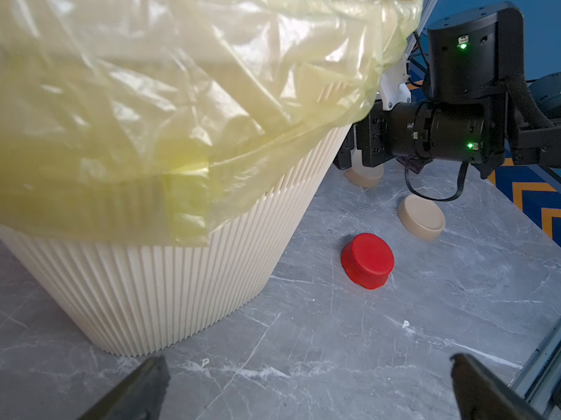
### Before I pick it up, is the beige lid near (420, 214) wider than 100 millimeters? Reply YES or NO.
NO

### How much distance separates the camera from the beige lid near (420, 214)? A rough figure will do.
499 millimeters

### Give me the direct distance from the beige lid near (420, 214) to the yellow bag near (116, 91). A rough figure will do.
490 millimeters

